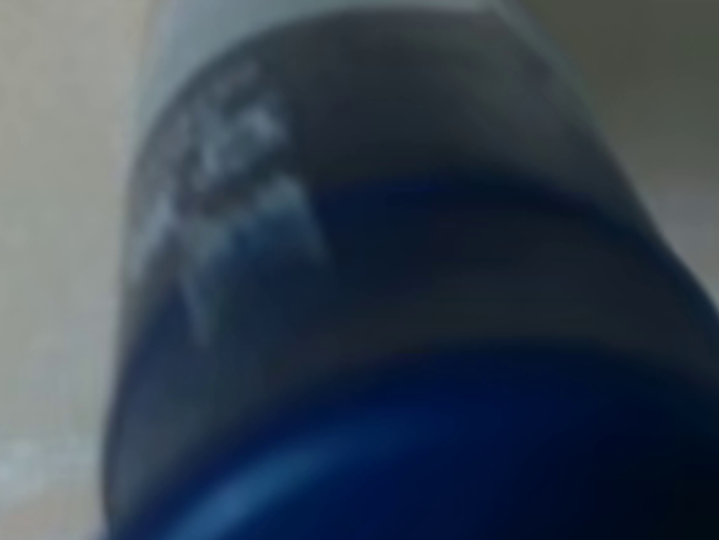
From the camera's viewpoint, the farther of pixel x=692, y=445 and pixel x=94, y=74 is pixel x=94, y=74.
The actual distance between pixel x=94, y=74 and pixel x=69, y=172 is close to 1.7 centimetres.
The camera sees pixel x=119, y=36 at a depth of 24.3 centimetres.
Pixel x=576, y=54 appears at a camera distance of 25.1 centimetres.
